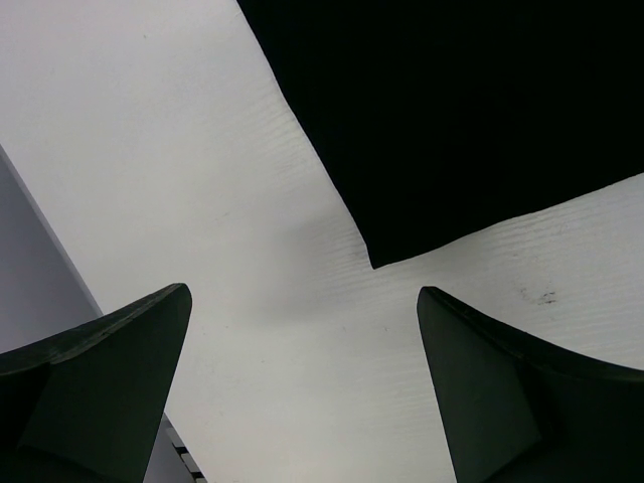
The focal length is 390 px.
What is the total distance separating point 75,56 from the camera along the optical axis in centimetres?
22.4

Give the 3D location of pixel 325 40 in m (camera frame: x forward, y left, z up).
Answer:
(0.179, -0.003, 0.095)

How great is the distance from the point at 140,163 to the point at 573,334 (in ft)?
0.84

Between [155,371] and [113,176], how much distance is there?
0.17 metres

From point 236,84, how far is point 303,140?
1.78 inches

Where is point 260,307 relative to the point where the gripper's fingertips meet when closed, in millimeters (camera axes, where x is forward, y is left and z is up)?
(99, 31, -20)

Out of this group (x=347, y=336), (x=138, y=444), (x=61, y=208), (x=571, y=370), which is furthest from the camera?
(x=61, y=208)

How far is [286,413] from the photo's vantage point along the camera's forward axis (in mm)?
274

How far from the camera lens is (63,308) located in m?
0.32

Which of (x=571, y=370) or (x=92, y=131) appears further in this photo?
(x=92, y=131)

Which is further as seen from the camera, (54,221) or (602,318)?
(54,221)

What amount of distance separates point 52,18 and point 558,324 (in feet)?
1.05

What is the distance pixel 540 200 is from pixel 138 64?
21.8 centimetres

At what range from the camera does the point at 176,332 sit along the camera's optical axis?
0.14m

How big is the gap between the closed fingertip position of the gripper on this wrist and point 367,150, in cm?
8.3

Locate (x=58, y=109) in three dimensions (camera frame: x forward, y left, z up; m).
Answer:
(0.241, 0.161, 0.086)

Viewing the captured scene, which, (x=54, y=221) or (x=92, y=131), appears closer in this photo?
(x=92, y=131)

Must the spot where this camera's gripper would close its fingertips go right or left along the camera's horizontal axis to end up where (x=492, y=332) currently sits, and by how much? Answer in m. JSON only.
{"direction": "right", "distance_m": 0.048}

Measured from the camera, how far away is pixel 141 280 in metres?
0.27

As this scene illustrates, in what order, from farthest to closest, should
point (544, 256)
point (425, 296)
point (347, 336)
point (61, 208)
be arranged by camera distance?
point (61, 208)
point (347, 336)
point (544, 256)
point (425, 296)

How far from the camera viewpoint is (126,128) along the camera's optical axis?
0.23 meters

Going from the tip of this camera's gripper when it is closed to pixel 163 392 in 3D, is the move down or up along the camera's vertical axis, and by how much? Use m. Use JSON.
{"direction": "down", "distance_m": 0.030}

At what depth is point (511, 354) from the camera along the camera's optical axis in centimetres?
8.1

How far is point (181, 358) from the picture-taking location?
287mm

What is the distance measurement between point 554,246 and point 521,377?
13.3 cm

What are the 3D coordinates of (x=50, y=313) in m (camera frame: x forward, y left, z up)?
(0.311, 0.213, -0.052)

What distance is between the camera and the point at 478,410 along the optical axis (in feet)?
0.31
